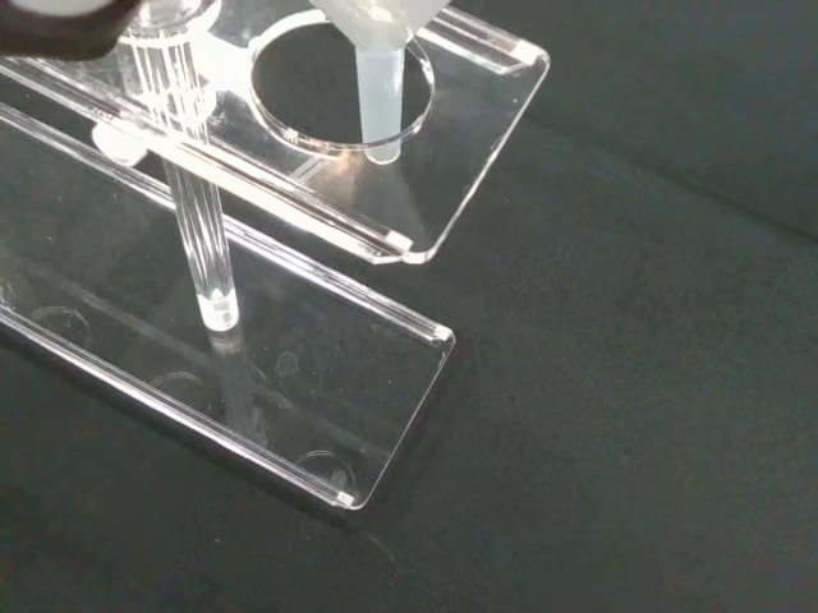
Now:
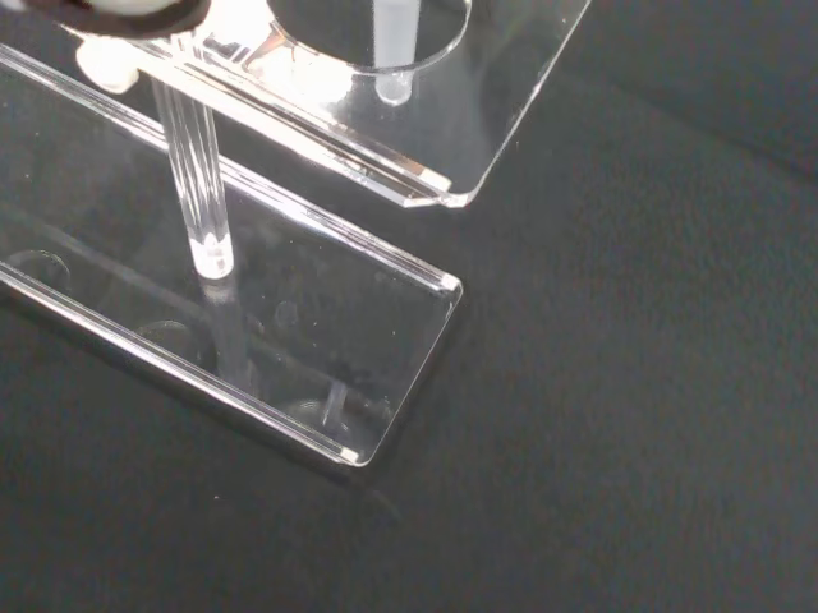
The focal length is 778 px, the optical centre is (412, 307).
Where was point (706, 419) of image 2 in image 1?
[692, 463]
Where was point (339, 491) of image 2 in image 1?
[336, 533]
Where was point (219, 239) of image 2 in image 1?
[224, 294]
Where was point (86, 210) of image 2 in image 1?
[103, 268]
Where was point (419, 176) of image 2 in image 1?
[385, 237]
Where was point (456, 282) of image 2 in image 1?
[449, 333]
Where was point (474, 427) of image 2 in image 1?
[466, 471]
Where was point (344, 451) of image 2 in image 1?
[340, 494]
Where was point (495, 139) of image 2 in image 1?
[453, 206]
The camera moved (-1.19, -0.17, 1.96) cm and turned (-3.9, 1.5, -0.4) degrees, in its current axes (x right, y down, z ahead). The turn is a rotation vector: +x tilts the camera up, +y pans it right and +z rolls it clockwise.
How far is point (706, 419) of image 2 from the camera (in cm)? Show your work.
Same point in image 1: (692, 463)
Lens distortion: small
With the camera's turn undone = (692, 463) rotated by (3.9, -1.5, 0.4) degrees = (665, 409)
Shift in x = 665 - 706 = -41 px
Pixels from centre = 665 - 412 = 253 px
Depth = (focal length * move right - pixels from centre * move ahead) / shift = (778 * (-1.19) - 253 * 1.96) / (-41) = (-925.82 - 495.88) / (-41) = -1421.7 / (-41) = 34.7 cm
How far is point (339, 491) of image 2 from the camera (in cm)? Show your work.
Same point in image 1: (336, 533)
Lens distortion: small
With the camera's turn undone = (336, 533) rotated by (3.9, -1.5, 0.4) degrees = (315, 477)
Shift in x = 315 - 339 = -24 px
Pixels from centre = 315 - 412 = -97 px
Depth = (focal length * move right - pixels from centre * move ahead) / shift = (778 * (-1.19) - (-97) * 1.96) / (-24) = (-925.82 - (-190.12)) / (-24) = -735.7 / (-24) = 30.7 cm
